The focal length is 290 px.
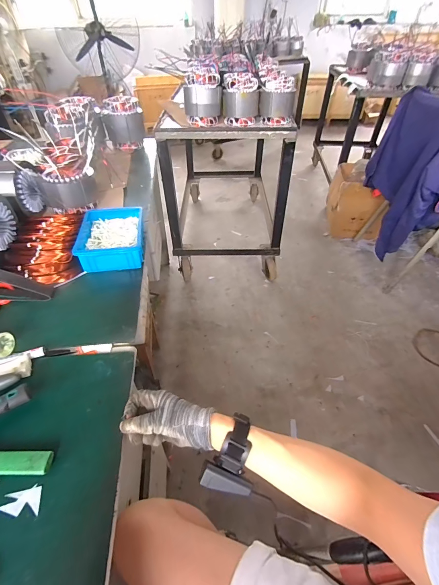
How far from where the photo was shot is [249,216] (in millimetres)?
2180

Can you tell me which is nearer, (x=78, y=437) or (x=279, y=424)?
(x=78, y=437)

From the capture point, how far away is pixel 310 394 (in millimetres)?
1208

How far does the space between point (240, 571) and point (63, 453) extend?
29.6cm

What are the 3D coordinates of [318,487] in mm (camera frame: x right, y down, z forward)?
(117, 229, 340)

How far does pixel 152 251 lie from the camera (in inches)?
51.89

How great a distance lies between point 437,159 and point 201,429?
134.3 cm

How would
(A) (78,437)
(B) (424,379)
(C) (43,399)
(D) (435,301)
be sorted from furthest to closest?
1. (D) (435,301)
2. (B) (424,379)
3. (C) (43,399)
4. (A) (78,437)

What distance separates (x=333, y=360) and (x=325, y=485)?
1.052m

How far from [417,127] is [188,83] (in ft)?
3.249

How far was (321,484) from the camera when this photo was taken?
339mm

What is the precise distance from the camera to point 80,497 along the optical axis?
0.356 metres

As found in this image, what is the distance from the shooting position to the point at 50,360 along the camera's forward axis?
49.1cm

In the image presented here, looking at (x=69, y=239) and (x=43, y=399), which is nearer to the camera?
(x=43, y=399)

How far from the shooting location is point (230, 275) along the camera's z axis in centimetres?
171.2

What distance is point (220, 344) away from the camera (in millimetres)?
1358

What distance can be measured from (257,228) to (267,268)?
1.643 feet

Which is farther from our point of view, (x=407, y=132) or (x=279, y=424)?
(x=407, y=132)

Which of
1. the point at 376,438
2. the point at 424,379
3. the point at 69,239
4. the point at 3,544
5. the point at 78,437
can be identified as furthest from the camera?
the point at 424,379

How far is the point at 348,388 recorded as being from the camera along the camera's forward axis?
4.021 feet

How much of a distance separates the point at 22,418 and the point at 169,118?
1.277 m

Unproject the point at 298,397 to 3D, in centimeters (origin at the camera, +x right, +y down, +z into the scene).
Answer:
(32.6, 43.8, 120.2)

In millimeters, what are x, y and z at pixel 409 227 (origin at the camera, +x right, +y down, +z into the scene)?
(885, -303, 1352)
